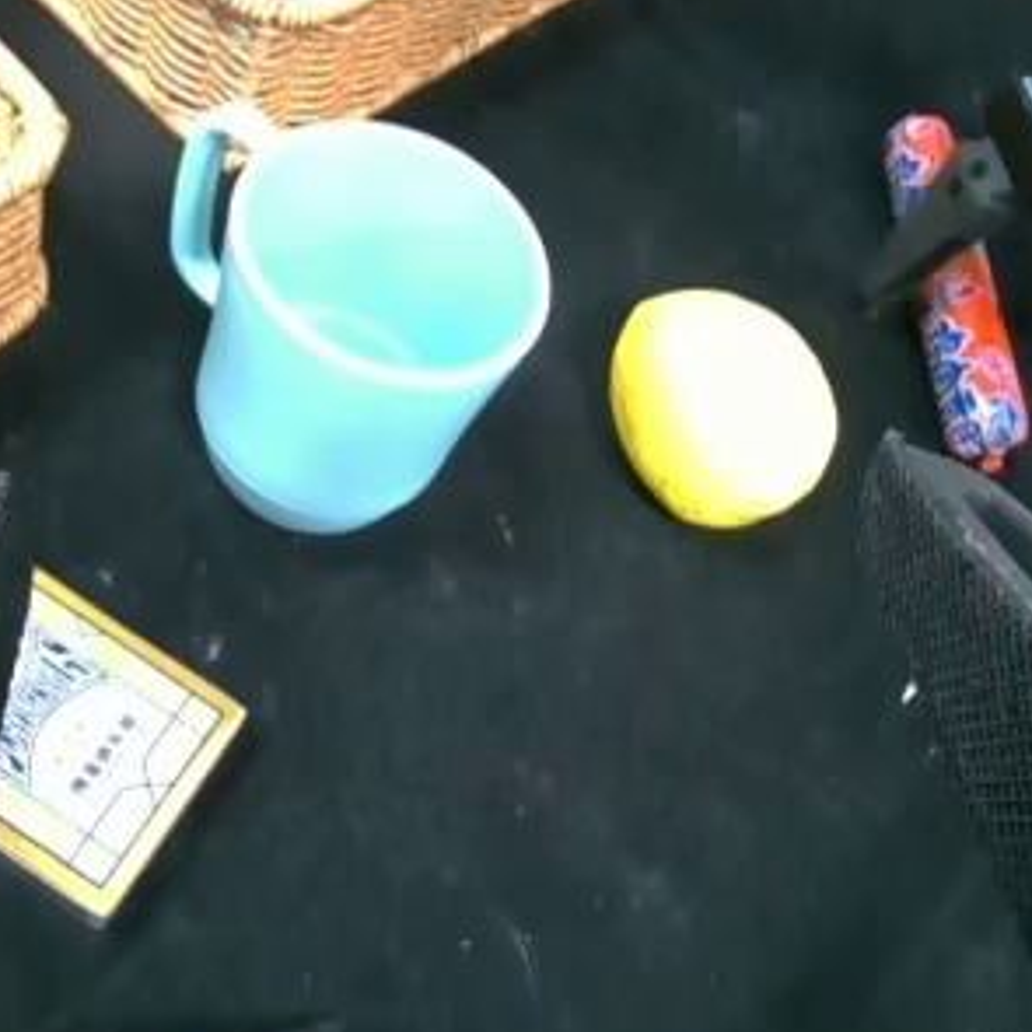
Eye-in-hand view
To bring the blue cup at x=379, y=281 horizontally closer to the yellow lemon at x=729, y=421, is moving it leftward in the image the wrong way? yes
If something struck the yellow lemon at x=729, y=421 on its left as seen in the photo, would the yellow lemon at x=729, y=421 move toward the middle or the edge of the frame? the edge
